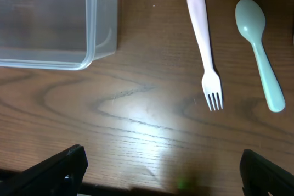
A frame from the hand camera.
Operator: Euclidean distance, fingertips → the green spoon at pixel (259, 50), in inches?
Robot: 8.4 inches
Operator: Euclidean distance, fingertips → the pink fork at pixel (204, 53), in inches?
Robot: 7.2 inches
